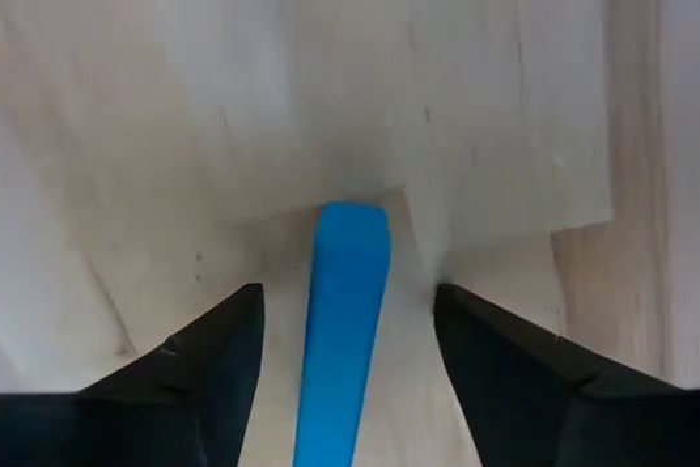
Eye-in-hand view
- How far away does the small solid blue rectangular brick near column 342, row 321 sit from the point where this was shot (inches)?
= 3.6
